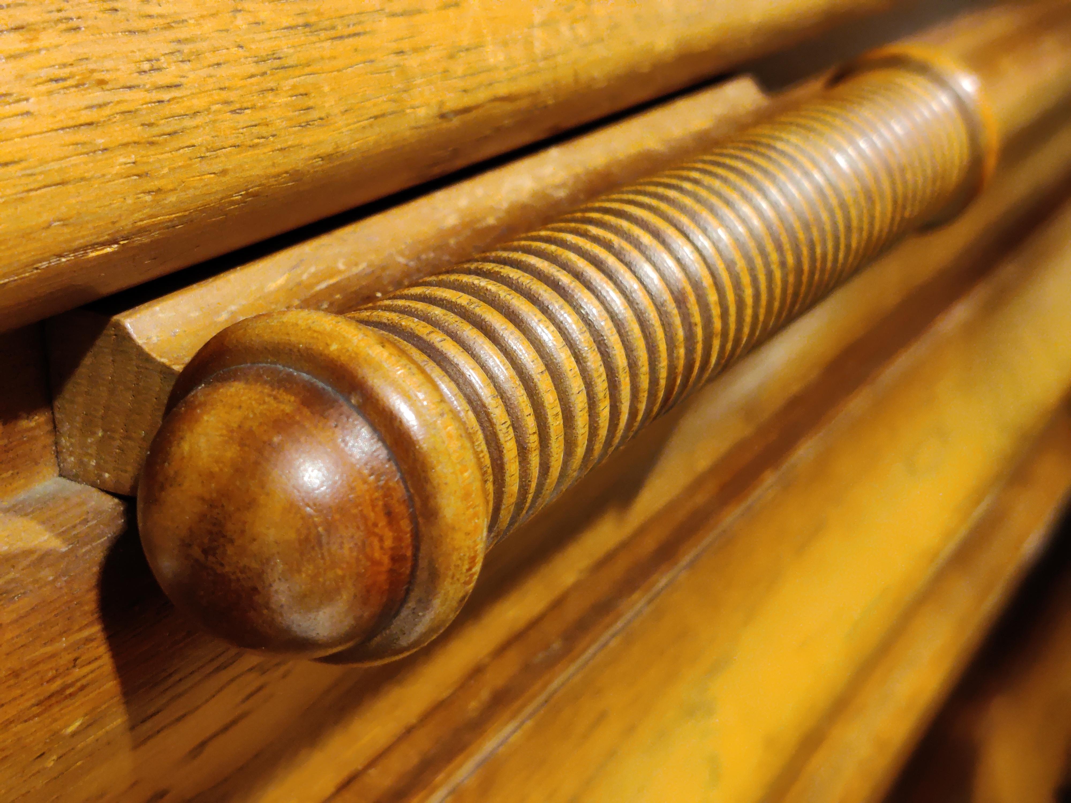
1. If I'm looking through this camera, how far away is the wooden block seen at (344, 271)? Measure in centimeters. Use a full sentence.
The wooden block seen at (344, 271) lies at roughly 13.4 centimeters from the camera.
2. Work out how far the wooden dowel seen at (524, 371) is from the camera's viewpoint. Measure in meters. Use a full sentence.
From where the picture was taken, the wooden dowel seen at (524, 371) is about 0.115 meters away.
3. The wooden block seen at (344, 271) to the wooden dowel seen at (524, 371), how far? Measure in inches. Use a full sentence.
In the real scene, the wooden block seen at (344, 271) and the wooden dowel seen at (524, 371) are separated by 1.1 inches, point to point.
